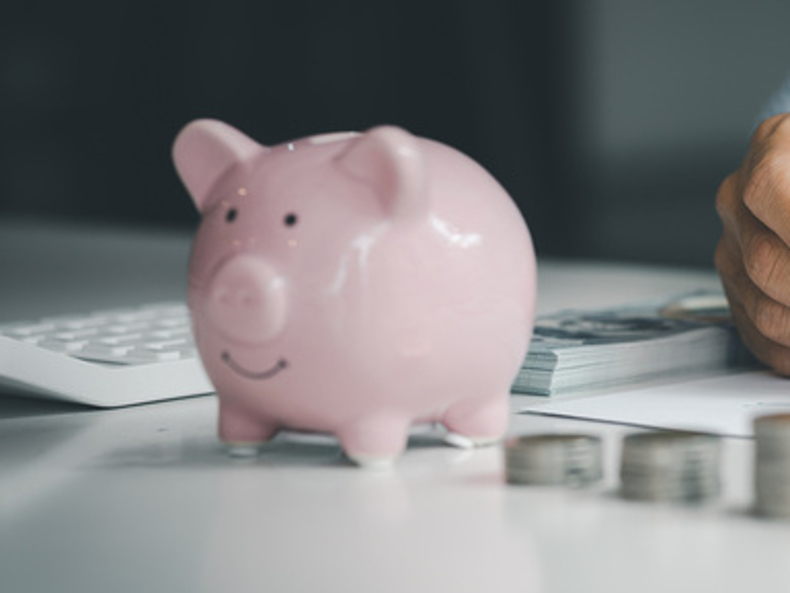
The z-distance from the camera to the pink piggy bank seen at (356,288) is 671 millimetres.
The spot at pixel (427,208) appears at a camera distance of 683 millimetres.
Measured from the camera, the spot at pixel (259,306) is 668 millimetres away.
In this image, the depth of the spot at pixel (306,327) is roughly 672 millimetres.
The spot at pixel (472,446) sits 723 millimetres from the camera.
